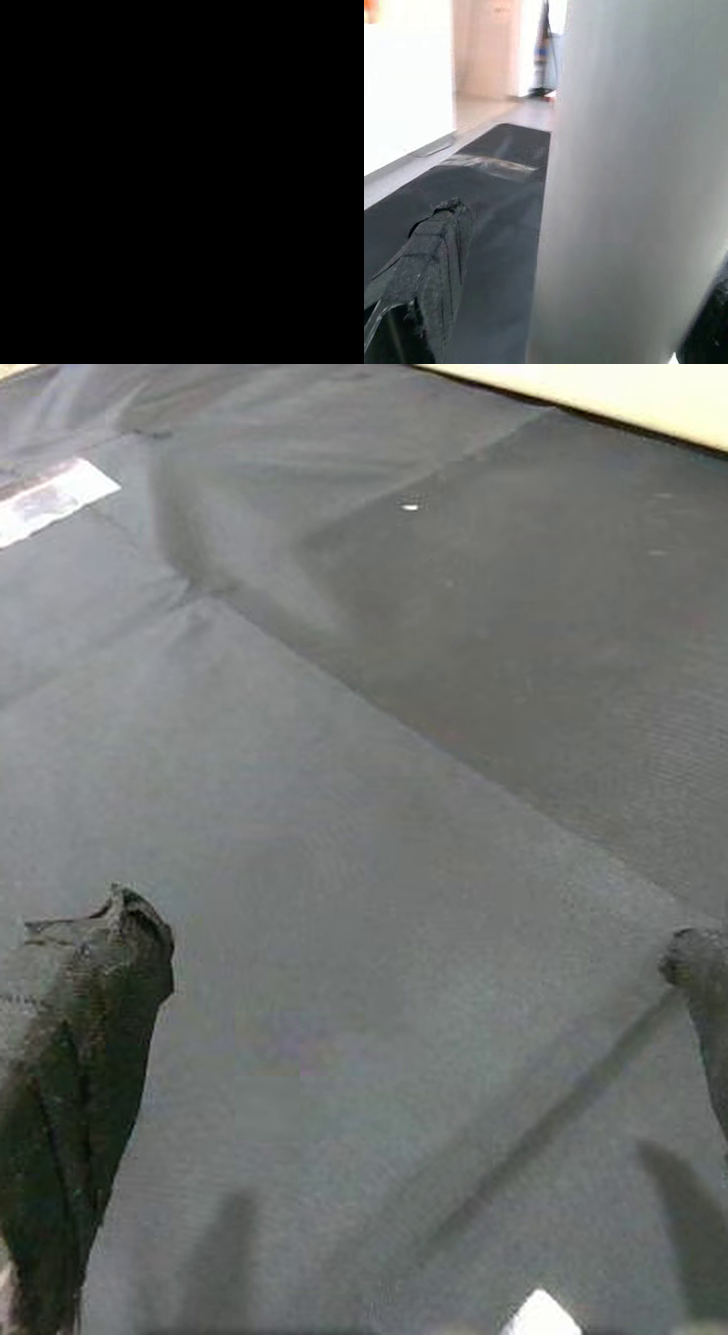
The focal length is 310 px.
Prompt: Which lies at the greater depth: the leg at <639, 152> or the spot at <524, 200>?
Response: The spot at <524, 200>

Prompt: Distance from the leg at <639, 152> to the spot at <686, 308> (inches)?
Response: 1.4in

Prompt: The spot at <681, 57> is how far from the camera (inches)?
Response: 1.7in

